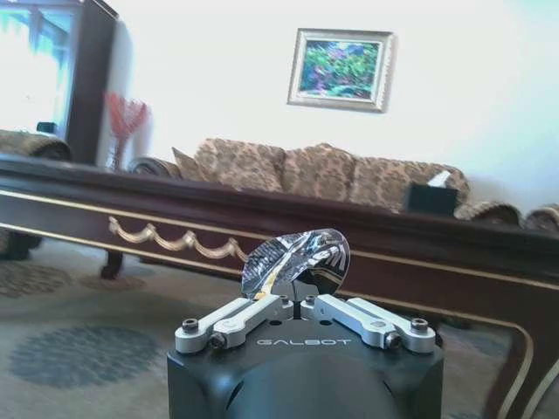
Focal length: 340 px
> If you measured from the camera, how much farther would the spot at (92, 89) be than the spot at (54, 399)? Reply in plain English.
By about 2.41 metres.
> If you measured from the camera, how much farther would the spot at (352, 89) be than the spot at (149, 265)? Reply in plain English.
By about 0.72 metres.
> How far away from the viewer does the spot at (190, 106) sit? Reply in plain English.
The spot at (190, 106) sits about 3.13 metres away.
